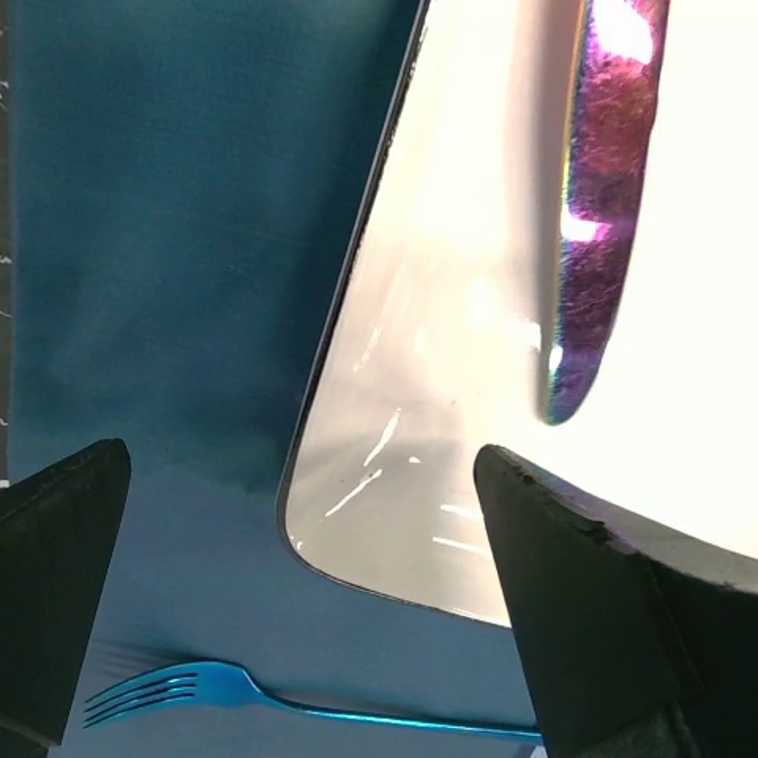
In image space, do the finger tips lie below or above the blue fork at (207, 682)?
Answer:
Above.
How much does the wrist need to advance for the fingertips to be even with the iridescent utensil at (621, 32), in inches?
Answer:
1.5 in.
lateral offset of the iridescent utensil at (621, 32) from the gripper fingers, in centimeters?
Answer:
Right by 5.8 cm.
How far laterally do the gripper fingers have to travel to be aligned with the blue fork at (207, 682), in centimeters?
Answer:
Left by 3.5 cm.
